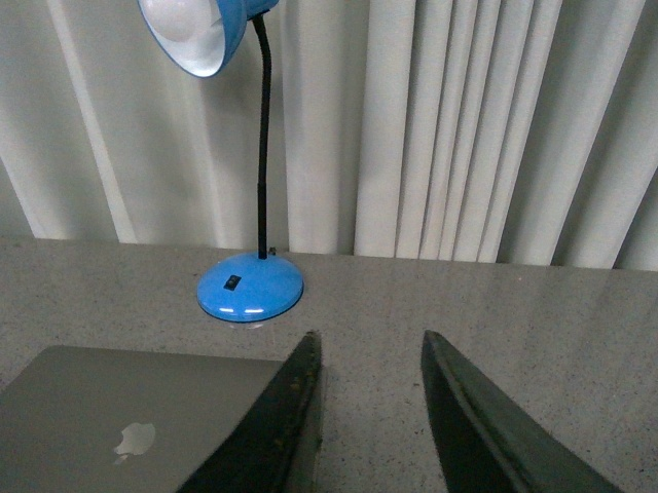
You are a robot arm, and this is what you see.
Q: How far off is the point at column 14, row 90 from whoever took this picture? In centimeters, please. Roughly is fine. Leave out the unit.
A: 54
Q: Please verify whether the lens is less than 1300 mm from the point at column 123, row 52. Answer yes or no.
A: Yes.
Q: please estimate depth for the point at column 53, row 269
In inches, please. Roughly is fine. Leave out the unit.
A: 23
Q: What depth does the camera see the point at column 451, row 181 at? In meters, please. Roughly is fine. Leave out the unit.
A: 0.55
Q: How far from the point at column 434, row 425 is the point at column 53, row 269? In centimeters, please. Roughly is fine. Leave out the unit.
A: 65
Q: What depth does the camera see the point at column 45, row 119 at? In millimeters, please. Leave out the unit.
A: 575
